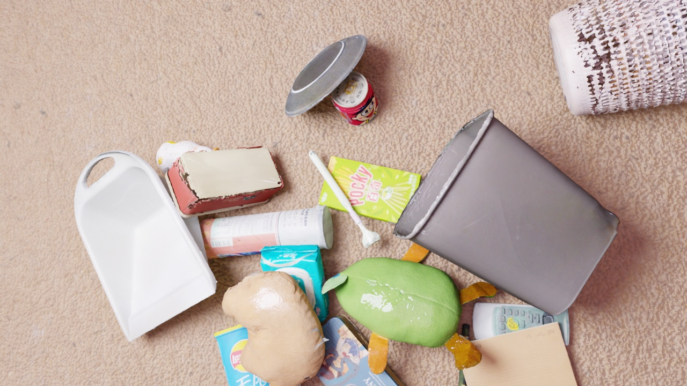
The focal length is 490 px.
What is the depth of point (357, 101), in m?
0.77
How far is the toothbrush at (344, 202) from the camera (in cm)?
79.2
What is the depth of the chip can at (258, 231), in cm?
81.2
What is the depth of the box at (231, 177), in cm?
78.3
